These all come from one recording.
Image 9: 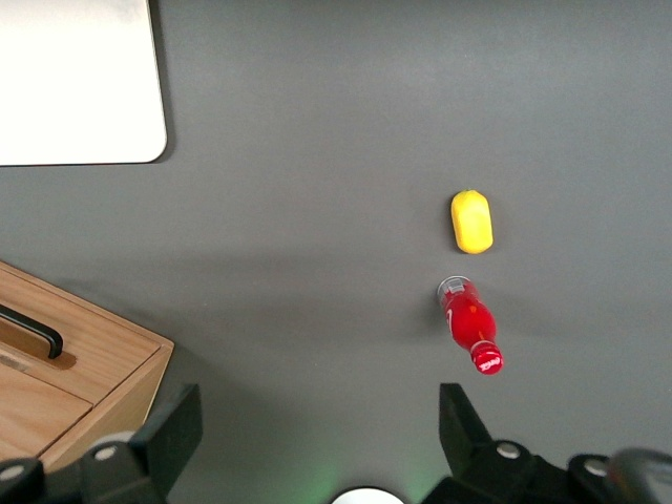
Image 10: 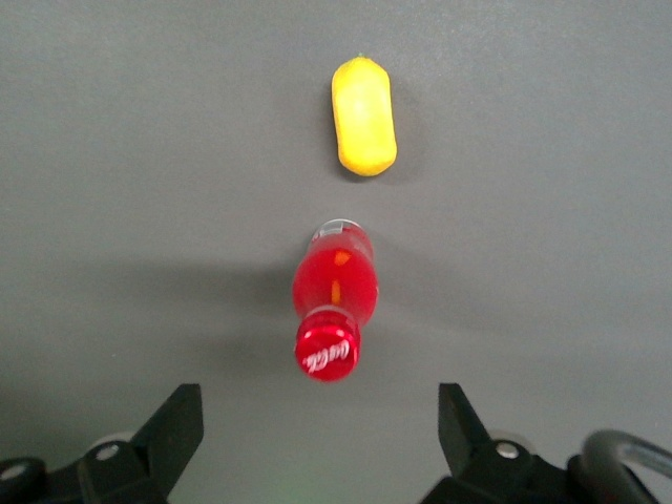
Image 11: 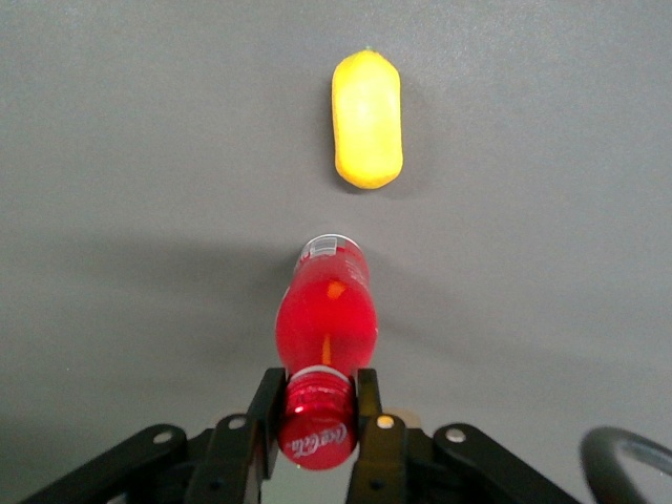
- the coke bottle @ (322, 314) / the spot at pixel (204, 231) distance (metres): 0.163
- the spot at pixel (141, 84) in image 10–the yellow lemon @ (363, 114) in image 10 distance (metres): 0.180
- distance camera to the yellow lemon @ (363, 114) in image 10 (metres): 0.276
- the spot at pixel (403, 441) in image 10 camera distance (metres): 0.392
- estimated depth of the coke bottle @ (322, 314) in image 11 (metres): 0.170
